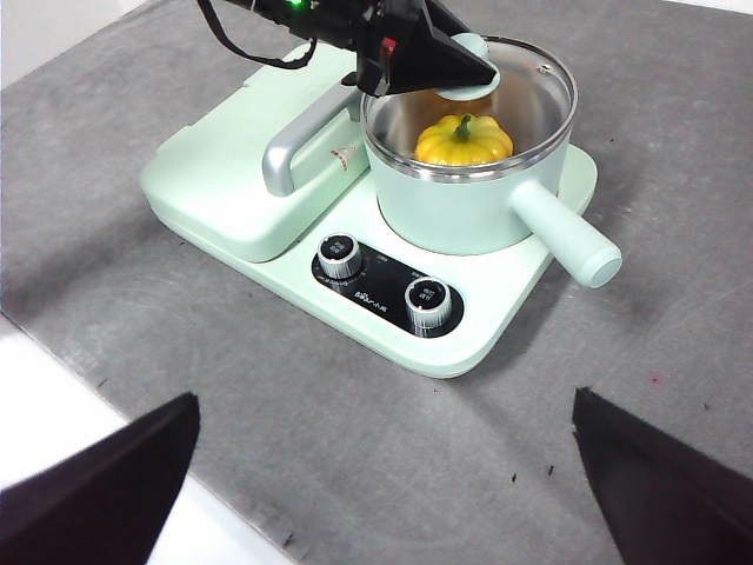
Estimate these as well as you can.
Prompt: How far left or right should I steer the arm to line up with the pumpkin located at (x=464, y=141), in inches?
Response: Roughly 2.4 inches to the right.

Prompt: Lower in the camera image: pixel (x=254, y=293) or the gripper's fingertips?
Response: The gripper's fingertips are lower in the camera image.

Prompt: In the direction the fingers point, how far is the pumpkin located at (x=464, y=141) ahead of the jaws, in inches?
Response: About 12.9 inches, forward only.

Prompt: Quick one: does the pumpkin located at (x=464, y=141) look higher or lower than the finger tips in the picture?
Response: In the picture, the pumpkin located at (x=464, y=141) appears higher than the finger tips.

